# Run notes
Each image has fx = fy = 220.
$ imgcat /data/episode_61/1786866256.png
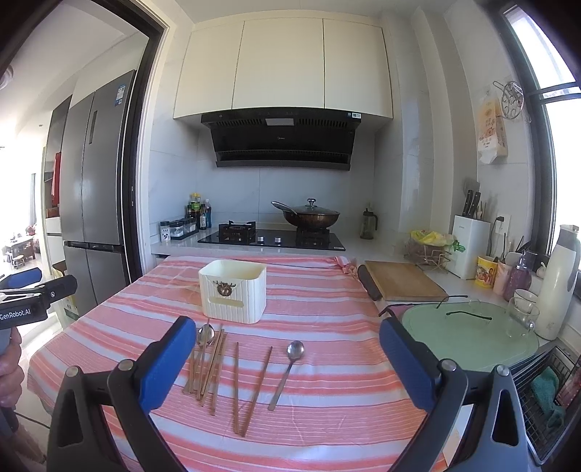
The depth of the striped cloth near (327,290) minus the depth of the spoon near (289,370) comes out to 346mm.
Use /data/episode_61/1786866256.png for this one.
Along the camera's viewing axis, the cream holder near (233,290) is 516mm out.
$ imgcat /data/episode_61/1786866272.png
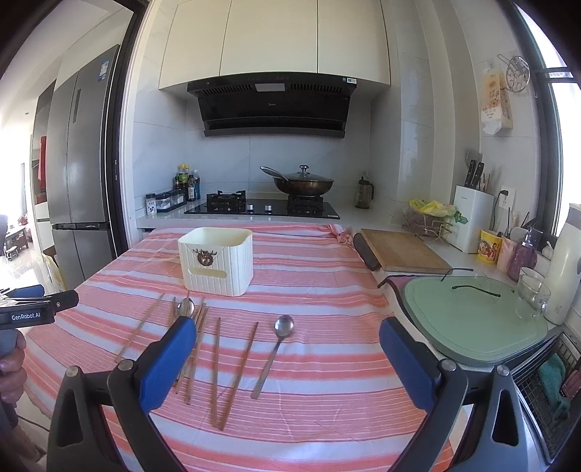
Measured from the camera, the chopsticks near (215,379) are 281mm away.
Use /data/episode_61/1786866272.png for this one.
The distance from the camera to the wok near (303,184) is 1014mm.
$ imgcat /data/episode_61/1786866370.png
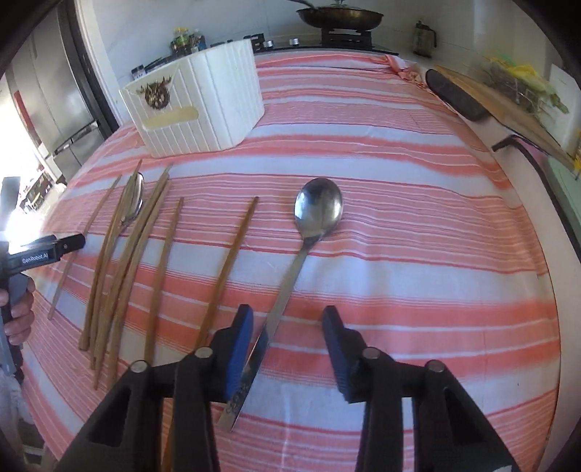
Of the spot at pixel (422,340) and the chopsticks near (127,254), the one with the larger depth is the chopsticks near (127,254).
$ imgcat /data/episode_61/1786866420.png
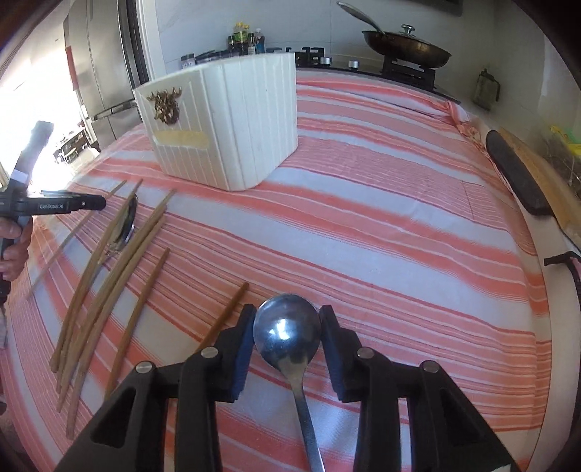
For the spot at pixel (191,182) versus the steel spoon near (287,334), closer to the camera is the steel spoon near (287,334).
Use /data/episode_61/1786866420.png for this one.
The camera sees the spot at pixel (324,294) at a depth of 140mm.
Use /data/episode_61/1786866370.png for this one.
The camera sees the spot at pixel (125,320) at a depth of 133mm.
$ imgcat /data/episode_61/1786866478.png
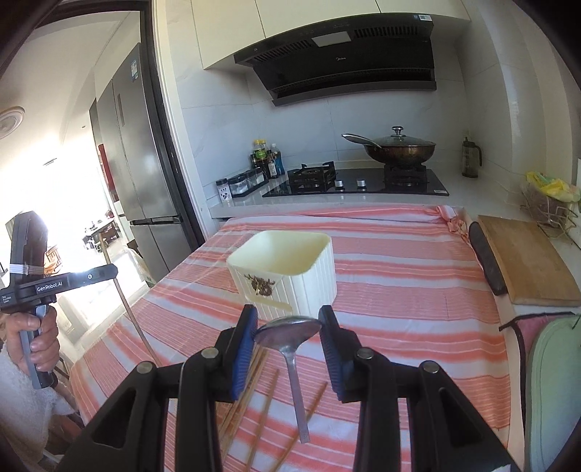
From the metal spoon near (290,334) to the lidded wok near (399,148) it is 797mm.
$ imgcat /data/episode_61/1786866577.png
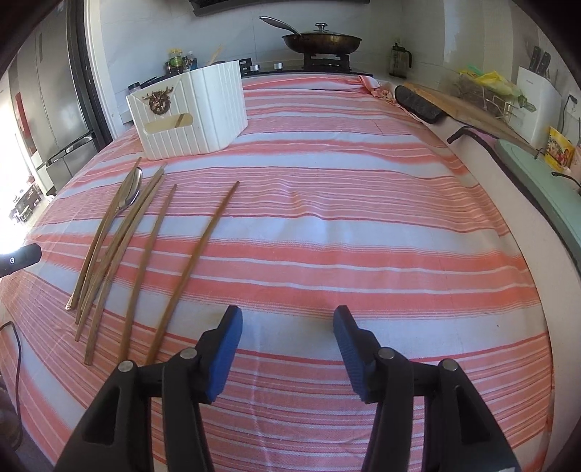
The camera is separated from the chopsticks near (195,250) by 161mm.
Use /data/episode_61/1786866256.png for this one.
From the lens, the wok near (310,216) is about 1091mm away.
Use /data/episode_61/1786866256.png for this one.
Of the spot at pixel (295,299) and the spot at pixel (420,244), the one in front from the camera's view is the spot at pixel (295,299).
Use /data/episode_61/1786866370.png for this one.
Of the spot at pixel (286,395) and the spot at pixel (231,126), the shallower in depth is the spot at pixel (286,395).
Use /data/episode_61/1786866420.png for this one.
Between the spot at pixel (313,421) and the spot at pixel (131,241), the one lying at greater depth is the spot at pixel (131,241).
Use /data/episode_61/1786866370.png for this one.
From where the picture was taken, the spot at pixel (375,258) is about 140mm away.
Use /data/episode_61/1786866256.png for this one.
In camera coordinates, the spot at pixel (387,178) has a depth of 1126mm.
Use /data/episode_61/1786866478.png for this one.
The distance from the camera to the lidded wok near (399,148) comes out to 661mm.
